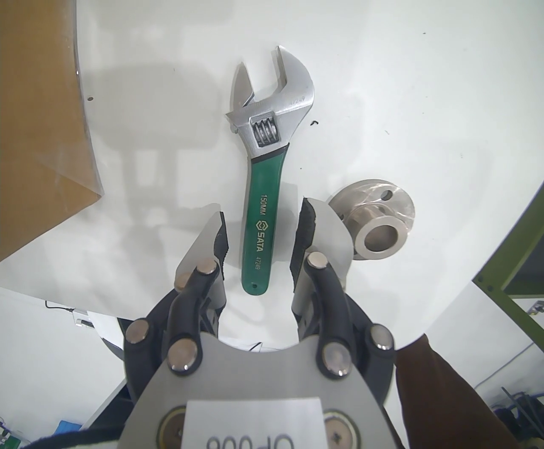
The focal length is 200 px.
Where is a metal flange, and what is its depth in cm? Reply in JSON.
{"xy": [376, 220], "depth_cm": 10.9}
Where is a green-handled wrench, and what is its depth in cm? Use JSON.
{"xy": [265, 140], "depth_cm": 10.8}
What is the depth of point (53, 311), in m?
1.132
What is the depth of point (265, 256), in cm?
14.3
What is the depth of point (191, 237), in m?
0.149
